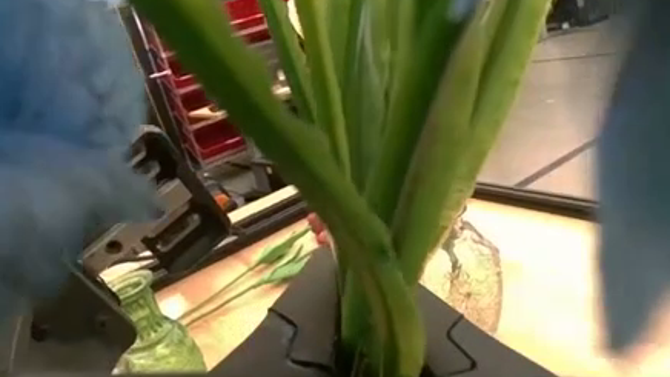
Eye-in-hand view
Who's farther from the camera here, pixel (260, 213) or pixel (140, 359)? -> Pixel (260, 213) lies farther out.
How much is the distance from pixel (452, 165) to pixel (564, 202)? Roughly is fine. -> It's about 596 millimetres.
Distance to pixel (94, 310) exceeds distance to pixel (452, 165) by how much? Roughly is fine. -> My estimate is 99 millimetres.
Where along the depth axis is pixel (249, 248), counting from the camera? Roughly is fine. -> Roughly 754 millimetres from the viewpoint.
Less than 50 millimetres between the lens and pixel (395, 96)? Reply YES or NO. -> NO
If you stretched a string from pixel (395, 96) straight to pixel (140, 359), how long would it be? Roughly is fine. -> 412 millimetres or so.
